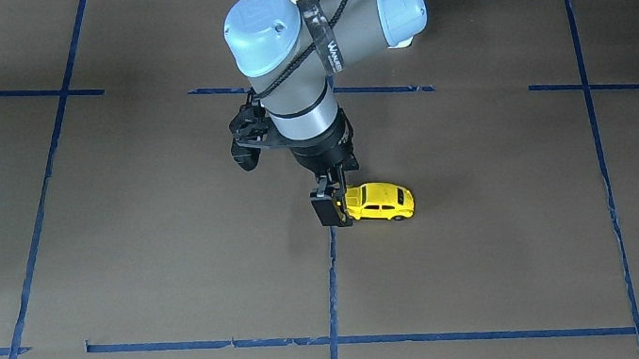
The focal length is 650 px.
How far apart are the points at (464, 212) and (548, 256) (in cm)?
13.2
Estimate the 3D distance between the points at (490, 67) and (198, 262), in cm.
53.9
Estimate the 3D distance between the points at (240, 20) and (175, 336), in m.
0.40
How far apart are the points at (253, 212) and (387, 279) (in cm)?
21.0
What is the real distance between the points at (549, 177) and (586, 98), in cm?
16.2
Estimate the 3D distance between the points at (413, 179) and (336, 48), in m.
0.32
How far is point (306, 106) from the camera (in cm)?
69.2
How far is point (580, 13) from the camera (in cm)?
107.5
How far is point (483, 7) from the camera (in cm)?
107.5
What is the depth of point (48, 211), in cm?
88.8
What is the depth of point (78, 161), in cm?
92.2
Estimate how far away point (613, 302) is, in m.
0.88
